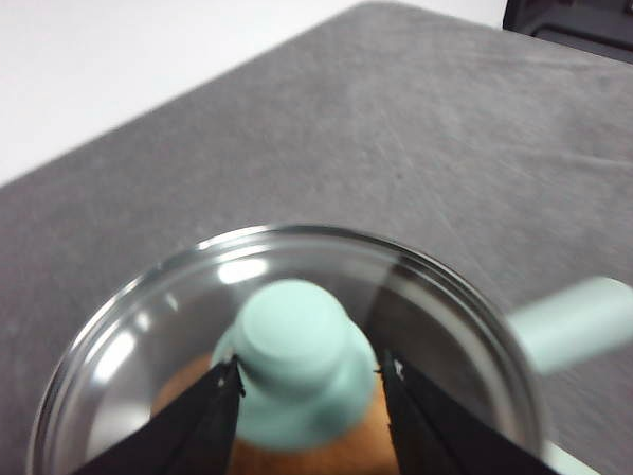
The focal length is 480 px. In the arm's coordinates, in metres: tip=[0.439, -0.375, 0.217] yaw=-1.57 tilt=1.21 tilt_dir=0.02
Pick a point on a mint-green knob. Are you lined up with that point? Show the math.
Mint-green knob: at (300, 350)
Where the gripper would land, going straight down: (316, 369)
Error right in the image ≈ -0.004 m
Error up in the image ≈ 0.002 m
Image right, in the arm's axes = (cos(yaw), sin(yaw)) = (cos(-1.57), sin(-1.57)) = (0.001, -1.000)
Image up, in the arm's axes = (-sin(yaw), cos(yaw)) = (1.000, 0.001)
Move = error right × image right + error up × image up = -0.004 × (0.001, -1.000) + 0.002 × (1.000, 0.001) = (0.002, 0.004) m
Target = tip + move = (0.439, -0.375) + (0.002, 0.004) = (0.441, -0.371) m
Distance to move = √(0.002² + 0.004²) = 0.004 m
Lined up (within 0.02 m)? 0.004 < 0.02, so yes
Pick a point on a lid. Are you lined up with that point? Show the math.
Lid: at (179, 306)
Where the gripper would land, going straight down: (316, 369)
Error right in the image ≈ -0.058 m
Error up in the image ≈ 0.062 m
Image right, in the arm's axes = (cos(yaw), sin(yaw)) = (cos(-1.57), sin(-1.57)) = (0.001, -1.000)
Image up, in the arm's axes = (-sin(yaw), cos(yaw)) = (1.000, 0.001)
Move = error right × image right + error up × image up = -0.058 × (0.001, -1.000) + 0.062 × (1.000, 0.001) = (0.062, 0.058) m
Target = tip + move = (0.439, -0.375) + (0.062, 0.058) = (0.501, -0.317) m
Distance to move = √(0.062² + 0.058²) = 0.085 m
Lined up (within 0.02 m)? 0.085 ≥ 0.02, so no
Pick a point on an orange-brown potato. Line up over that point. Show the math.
Orange-brown potato: at (315, 465)
Where the gripper would land, going straight down: (316, 369)
Error right in the image ≈ -0.002 m
Error up in the image ≈ -0.010 m
Image right, in the arm's axes = (cos(yaw), sin(yaw)) = (cos(-1.57), sin(-1.57)) = (0.001, -1.000)
Image up, in the arm's axes = (-sin(yaw), cos(yaw)) = (1.000, 0.001)
Move = error right × image right + error up × image up = -0.002 × (0.001, -1.000) + (-0.010) × (1.000, 0.001) = (-0.010, 0.002) m
Target = tip + move = (0.439, -0.375) + (-0.010, 0.002) = (0.429, -0.373) m
Distance to move = √((-0.010)² + 0.002²) = 0.010 m
Lined up already (within 0.02 m)? 0.010 < 0.02, so yes
